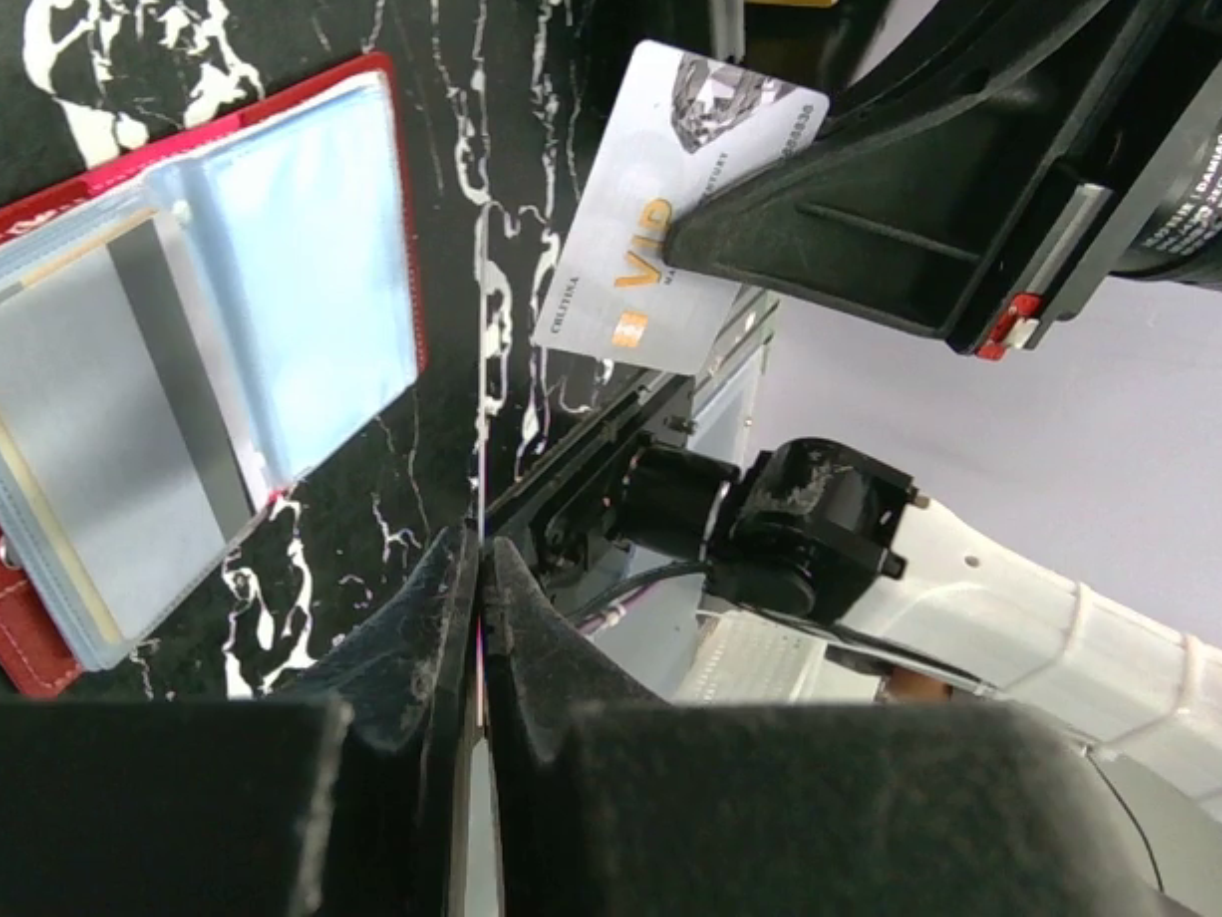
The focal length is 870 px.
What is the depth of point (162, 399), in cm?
19.3
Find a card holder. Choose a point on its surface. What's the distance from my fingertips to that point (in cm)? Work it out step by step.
Where the fingertips would meet: at (475, 549), depth ≈ 14.9 cm
Card holder: at (142, 200), depth ≈ 17.9 cm
Ahead = object depth - fingertip depth = 17.9 - 14.9 = 3.0 cm
Right of the fingertips ≈ -7.0 cm
Down from the fingertips ≈ -6.9 cm
Distance = √(ahead² + right² + down²) = √(3.0² + (-7.0)² + (-6.9)²) = 10.3 cm
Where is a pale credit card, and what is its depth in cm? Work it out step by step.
Pixel: (706, 118)
Edges: (628, 364), (735, 66)
Apparent span = √((735 - 628)² + (364 - 66)²) = 317 px
Actual span ≈ 8.3 cm
Distance from the camera = focal length × actual span / apparent span = 870 × 8.3 / 317 = 22.8 cm
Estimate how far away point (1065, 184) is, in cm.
20.4
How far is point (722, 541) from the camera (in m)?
0.453
